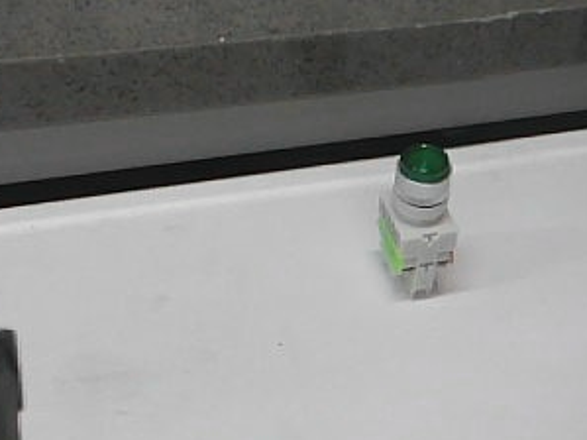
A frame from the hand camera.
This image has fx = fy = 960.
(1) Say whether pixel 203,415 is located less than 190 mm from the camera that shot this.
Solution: no
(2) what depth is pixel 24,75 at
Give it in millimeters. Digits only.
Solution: 470
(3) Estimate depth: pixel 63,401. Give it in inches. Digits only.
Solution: 17.3
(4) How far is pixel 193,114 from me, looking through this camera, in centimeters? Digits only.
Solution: 53.8
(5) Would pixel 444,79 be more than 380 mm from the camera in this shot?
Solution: yes
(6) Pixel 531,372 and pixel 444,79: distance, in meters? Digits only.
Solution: 0.176
